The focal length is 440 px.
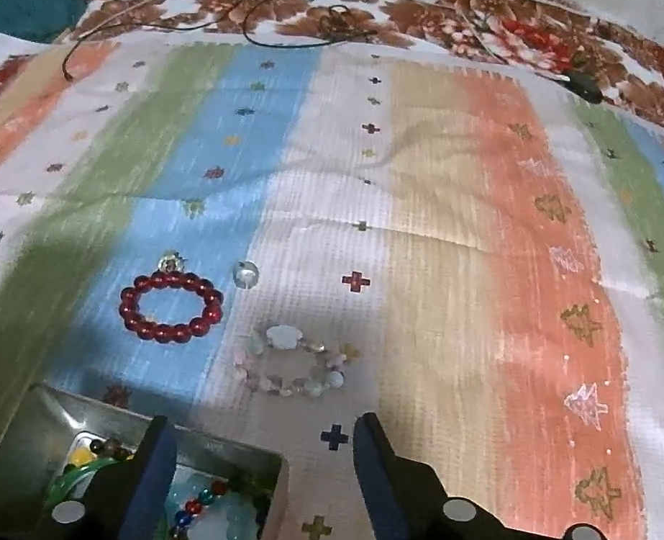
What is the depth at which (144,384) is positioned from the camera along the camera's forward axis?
26.1cm

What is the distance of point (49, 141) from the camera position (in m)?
0.44

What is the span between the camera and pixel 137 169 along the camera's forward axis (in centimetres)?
40.3

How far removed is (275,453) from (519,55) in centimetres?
76.0

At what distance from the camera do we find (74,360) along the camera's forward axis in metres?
0.26

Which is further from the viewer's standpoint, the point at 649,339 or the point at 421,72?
the point at 421,72

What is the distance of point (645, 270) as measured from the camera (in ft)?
1.22

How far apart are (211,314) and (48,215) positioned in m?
0.21

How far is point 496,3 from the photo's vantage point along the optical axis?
71.5 cm

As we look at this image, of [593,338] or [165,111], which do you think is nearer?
[593,338]

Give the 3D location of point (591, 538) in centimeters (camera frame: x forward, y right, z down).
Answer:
(6.3, 5.3, 4.9)

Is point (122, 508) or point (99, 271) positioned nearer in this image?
point (122, 508)

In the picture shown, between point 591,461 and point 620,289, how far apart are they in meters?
0.18

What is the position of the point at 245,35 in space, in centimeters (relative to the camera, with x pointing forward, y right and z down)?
(63.9, -12.6, -38.4)

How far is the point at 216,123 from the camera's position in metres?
0.46

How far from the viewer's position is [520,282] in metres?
0.34

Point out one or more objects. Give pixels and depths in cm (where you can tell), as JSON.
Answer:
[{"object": "dark red round-bead bracelet", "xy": [172, 306]}, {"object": "square silver metal tin", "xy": [28, 448], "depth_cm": 17.9}, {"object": "pale pastel stone bracelet", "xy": [298, 363]}]

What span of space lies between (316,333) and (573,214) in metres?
0.30
